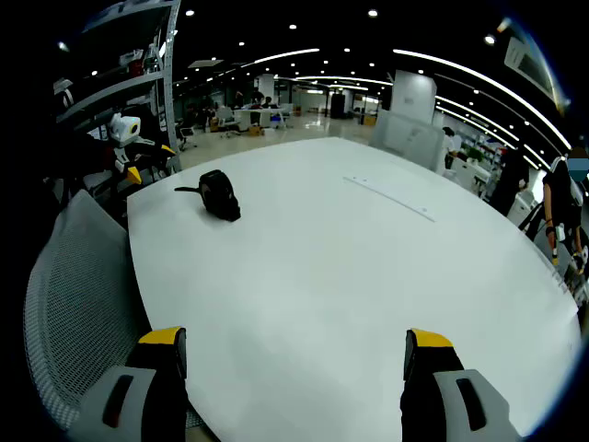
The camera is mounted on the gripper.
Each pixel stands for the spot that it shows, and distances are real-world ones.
pixel column 420, row 289 distance from pixel column 302, row 137 - 382.1 cm
pixel column 412, row 363 depth value - 6.9 cm
pixel column 302, row 137 range from camera - 352.3 cm
pixel column 427, row 162 depth (from camera) - 88.1 cm
range to pixel column 420, row 319 - 21.8 cm
pixel column 363, row 319 depth from viewpoint - 22.3 cm
more distant of pixel column 439, row 107 / pixel column 420, row 289 - pixel column 439, row 107
line length pixel column 412, row 363 to pixel column 427, row 162 - 116.3 cm
